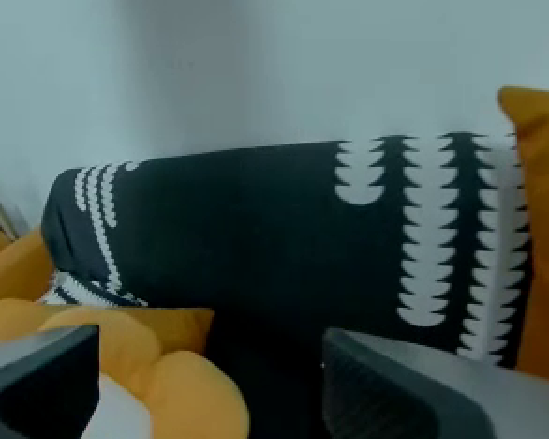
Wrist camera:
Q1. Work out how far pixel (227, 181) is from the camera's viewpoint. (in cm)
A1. In this image, the depth of pixel (227, 181) is roughly 34.4 cm.

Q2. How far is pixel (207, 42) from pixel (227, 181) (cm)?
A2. The Euclidean distance from pixel (207, 42) to pixel (227, 181) measures 17.5 cm.

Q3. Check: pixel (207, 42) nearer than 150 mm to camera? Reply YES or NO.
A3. NO

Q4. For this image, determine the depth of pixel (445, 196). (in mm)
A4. From the viewpoint of this photo, pixel (445, 196) is 236 mm away.

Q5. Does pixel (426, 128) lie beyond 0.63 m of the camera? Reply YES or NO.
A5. NO

